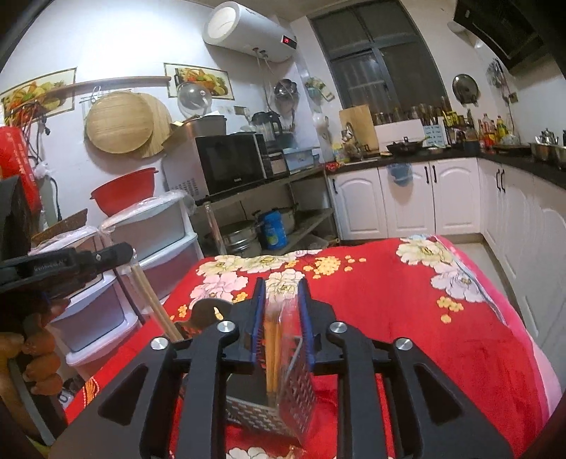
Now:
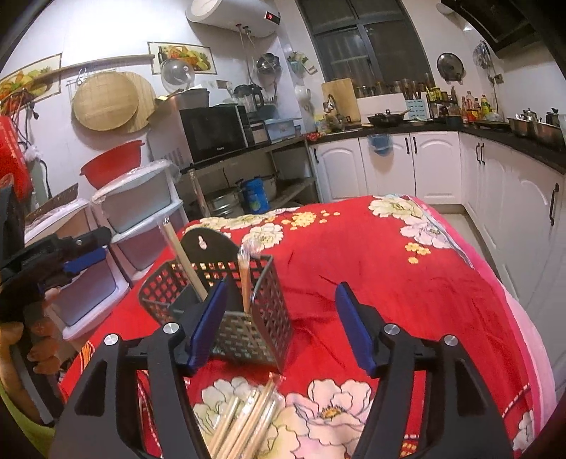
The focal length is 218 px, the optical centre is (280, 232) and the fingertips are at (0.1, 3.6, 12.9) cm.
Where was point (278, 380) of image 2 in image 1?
[299, 453]
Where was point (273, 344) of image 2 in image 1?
[295, 420]
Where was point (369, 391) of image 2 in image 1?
out of view
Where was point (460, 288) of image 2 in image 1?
[493, 351]
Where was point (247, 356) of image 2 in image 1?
[266, 429]
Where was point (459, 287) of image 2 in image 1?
[492, 349]
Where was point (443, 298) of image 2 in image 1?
[476, 364]
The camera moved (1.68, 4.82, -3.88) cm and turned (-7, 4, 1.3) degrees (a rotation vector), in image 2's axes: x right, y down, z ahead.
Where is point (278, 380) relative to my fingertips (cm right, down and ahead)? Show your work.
Match in image 1: (299, 453)
Lens distortion: too large to triangulate
Depth ≈ 20.6 cm
Right of the camera ≈ -0.3 cm
Down from the camera ≈ 17.0 cm
From the fingertips = (right, down, depth) − fingertips = (-0.3, 17.0, 20.6) − (0.1, 3.6, 12.9) = (-0.4, 13.4, 7.7) cm
If I closed now, would that point be between the fingertips? no
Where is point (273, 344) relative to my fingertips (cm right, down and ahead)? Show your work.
Match in image 1: (295, 420)
Lens distortion: too large to triangulate
Depth ≈ 20.5 cm
Right of the camera ≈ -0.8 cm
Down from the camera ≈ 11.6 cm
From the fingertips = (right, down, depth) − fingertips = (-0.8, 11.6, 20.5) − (0.1, 3.6, 12.9) = (-0.9, 8.0, 7.6) cm
If I closed now, would that point be between the fingertips? no
